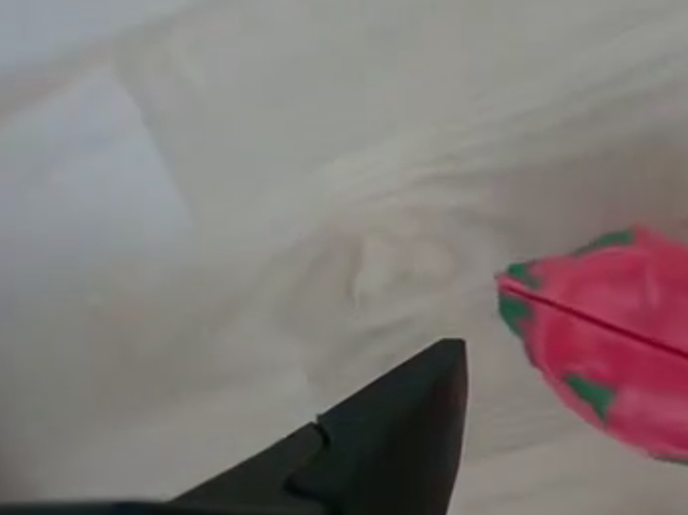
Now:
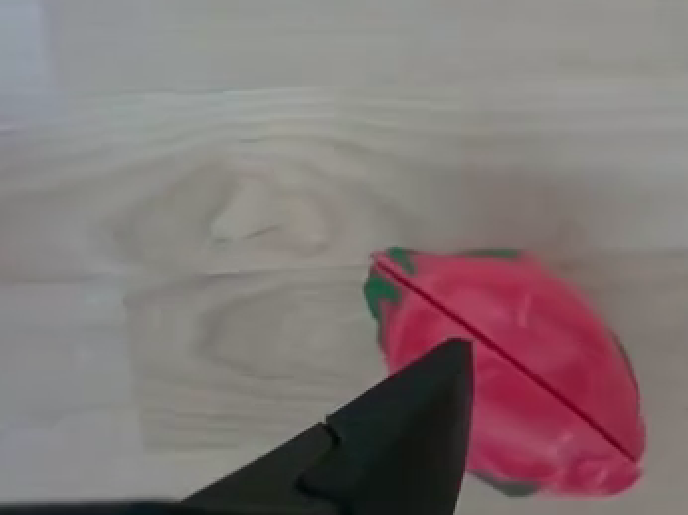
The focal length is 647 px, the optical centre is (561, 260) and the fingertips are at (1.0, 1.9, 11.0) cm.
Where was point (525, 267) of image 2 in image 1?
[642, 243]
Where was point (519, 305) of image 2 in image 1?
[645, 285]
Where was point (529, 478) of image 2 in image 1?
out of view
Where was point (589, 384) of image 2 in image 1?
out of view
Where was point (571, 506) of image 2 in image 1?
out of view
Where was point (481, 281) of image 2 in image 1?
[602, 272]
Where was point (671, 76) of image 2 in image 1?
out of view
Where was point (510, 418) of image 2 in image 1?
[671, 397]
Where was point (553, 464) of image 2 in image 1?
out of view
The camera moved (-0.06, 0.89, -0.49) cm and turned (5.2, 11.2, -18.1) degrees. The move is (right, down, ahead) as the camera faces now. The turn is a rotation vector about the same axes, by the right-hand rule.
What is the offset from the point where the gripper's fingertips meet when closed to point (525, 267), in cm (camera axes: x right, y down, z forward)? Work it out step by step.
Match in image 1: (642, 243)
Lens distortion: small
Without the rotation = (642, 243) rotated by (-5.2, -11.2, 18.1) degrees = (509, 307)
Parallax in y = 307 - 267 = 40 px
Pixels from centre = 307 - 260 = 47 px
Depth = (focal length * move down - pixels from centre * move ahead) / parallax = (647 * 0.89 - 47 * (-0.49)) / 40 = (575.83 - (-23.03)) / 40 = 598.86 / 40 = 15.0 cm
Right of the camera = (x - centre x) * depth / focal length = (525 - 561) * 15.0 / 647 = -0.8 cm
Down from the camera = (y - centre y) * depth / focal length = (267 - 260) * 15.0 / 647 = 0.2 cm
From the fingertips = (right, down, depth) - fingertips = (-0.8, 0.2, 15.0) - (1.0, 1.9, 11.0) = (-1.8, -1.7, 4.0) cm
If I closed now, would that point be between the fingertips? no
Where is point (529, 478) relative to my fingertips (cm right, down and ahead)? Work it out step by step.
Match in image 1: out of view, so can't triangulate
Estimated depth: about 13.6 cm
Right of the camera = (x - centre x) * depth / focal length = (529 - 561) * 13.6 / 647 = -0.7 cm
Down from the camera = (y - centre y) * depth / focal length = (478 - 260) * 13.6 / 647 = 4.6 cm
From the fingertips = (right, down, depth) - fingertips = (-0.7, 4.6, 13.6) - (1.0, 1.9, 11.0) = (-1.7, 2.7, 2.6) cm
If I closed now, would that point be between the fingertips? no
